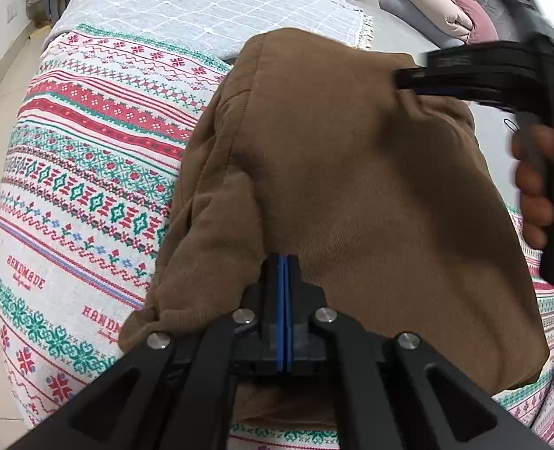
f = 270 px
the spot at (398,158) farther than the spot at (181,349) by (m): 0.070
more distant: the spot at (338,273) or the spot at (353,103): spot at (353,103)
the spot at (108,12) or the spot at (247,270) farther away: spot at (108,12)
